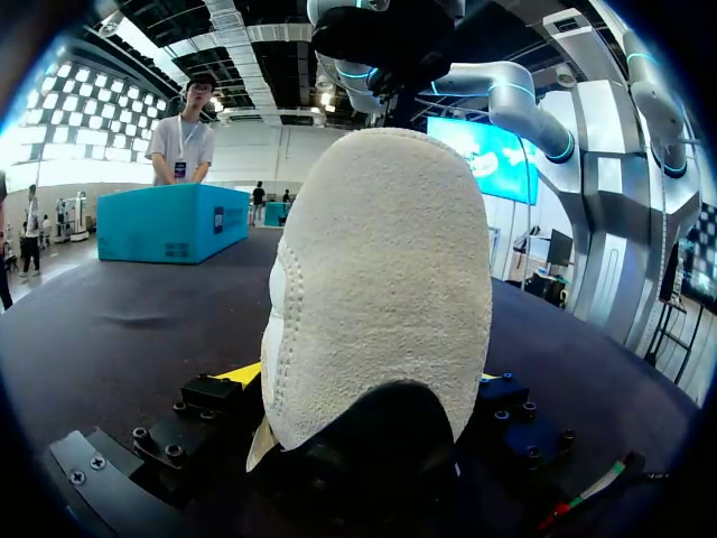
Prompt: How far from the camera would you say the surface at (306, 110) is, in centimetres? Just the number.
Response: 513.6

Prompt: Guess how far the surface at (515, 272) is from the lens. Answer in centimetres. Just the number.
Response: 256.8

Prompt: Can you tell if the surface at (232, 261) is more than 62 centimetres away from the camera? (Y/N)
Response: N

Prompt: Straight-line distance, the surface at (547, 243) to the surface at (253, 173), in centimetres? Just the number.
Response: 672.7

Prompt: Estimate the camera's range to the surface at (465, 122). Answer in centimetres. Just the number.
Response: 156.9

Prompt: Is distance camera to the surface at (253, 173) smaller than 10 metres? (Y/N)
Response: Y

